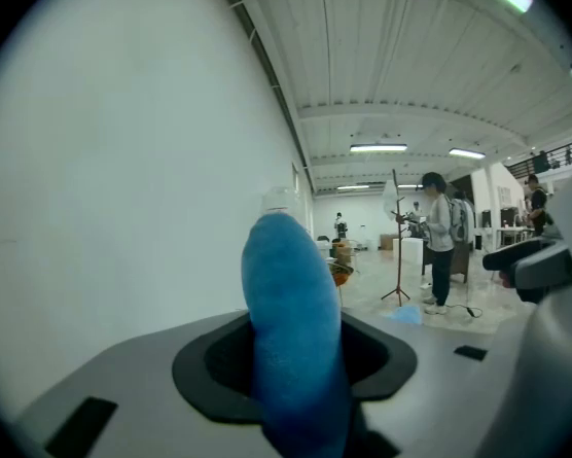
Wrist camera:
**I'm trying to figure out if the spot at pixel (252, 187) or the spot at pixel (349, 214) is closer to the camera. Which?**
spot at pixel (252, 187)

**Compute the norm of the vector from the spot at pixel (349, 214) to the spot at pixel (386, 311). Answer in centimeters.**
407.4

**Of the two, the spot at pixel (398, 172) and the spot at pixel (251, 127), which one is farther back?**
spot at pixel (398, 172)

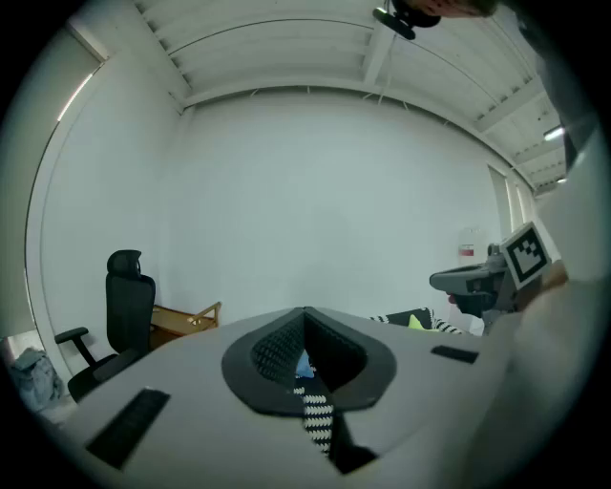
**Compute the norm of the vector from the spot at pixel (252, 127) to the spot at pixel (387, 154). Answer in centimeters.**
122.0

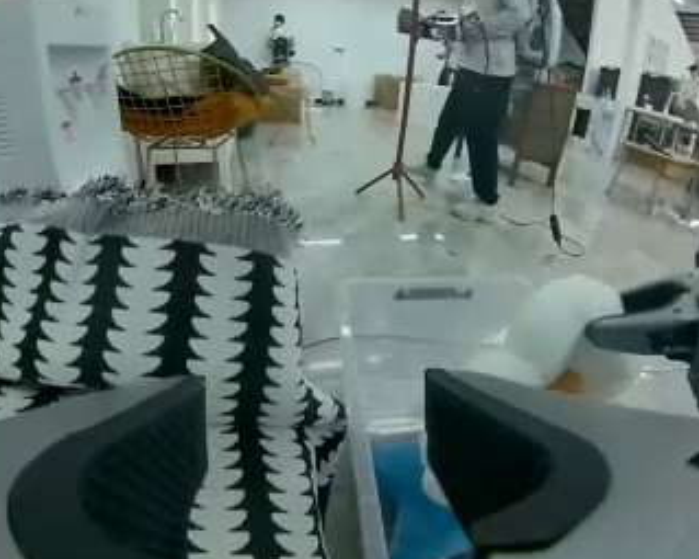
**Compute the norm of the vector from the spot at pixel (136, 253) to the spot at pixel (586, 115). Answer in centimeters.**
591.9

